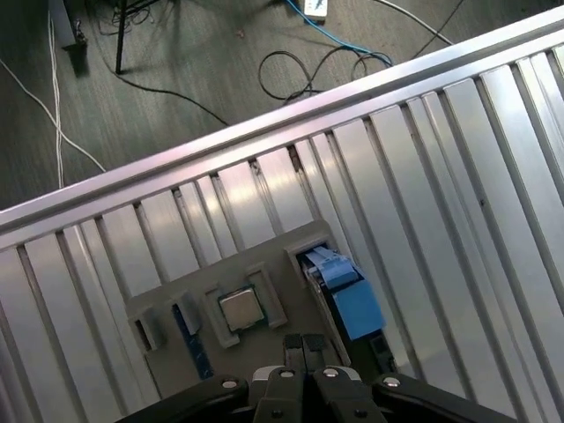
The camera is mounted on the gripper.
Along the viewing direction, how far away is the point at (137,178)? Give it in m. 0.341 metres.
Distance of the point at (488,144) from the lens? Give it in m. 0.346 metres.
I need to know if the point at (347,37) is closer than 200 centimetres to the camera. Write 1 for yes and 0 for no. 1
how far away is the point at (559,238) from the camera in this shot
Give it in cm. 34.5 centimetres.
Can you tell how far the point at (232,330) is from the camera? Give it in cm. 31.7 centimetres.
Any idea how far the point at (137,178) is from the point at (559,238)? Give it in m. 0.422 metres.
